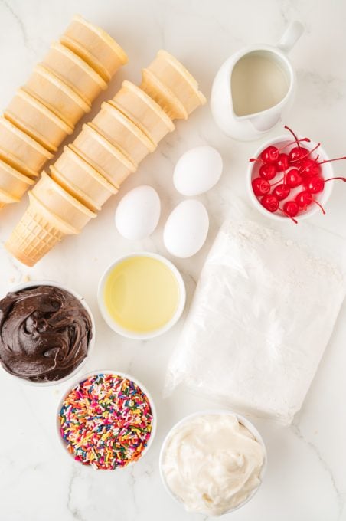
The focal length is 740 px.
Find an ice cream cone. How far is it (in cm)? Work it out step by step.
Location: (37, 233)
Edge pixels: (15, 257), (53, 214)
Span in the image = sqrt((53 - 15)^2 + (257 - 214)^2) = 57 px
Real span ≈ 5.6 cm
Distance from the camera = focal length * real span / span in the image = 740 * 5.6 / 57 = 72.7 cm
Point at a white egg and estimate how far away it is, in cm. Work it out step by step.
Location: (186, 228)
Edge pixels: (177, 256), (196, 201)
Span in the image = sqrt((196 - 177)^2 + (256 - 201)^2) = 58 px
Real span ≈ 5.6 cm
Distance from the camera = focal length * real span / span in the image = 740 * 5.6 / 58 = 71.4 cm
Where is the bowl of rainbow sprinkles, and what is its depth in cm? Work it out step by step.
Location: (106, 421)
Edge pixels: (63, 446), (149, 395)
Span in the image = sqrt((149 - 63)^2 + (446 - 395)^2) = 100 px
Real span ≈ 9.7 cm
Distance from the camera = focal length * real span / span in the image = 740 * 9.7 / 100 = 71.8 cm
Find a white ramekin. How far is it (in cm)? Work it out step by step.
Location: (213, 413)
Edge pixels: (161, 449), (265, 448)
Span in the image = sqrt((265 - 161)^2 + (449 - 448)^2) = 104 px
Real span ≈ 10.0 cm
Distance from the camera = focal length * real span / span in the image = 740 * 10.0 / 104 = 71.2 cm
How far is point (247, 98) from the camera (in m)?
0.699
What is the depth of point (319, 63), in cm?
74.6
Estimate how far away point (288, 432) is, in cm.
75.8
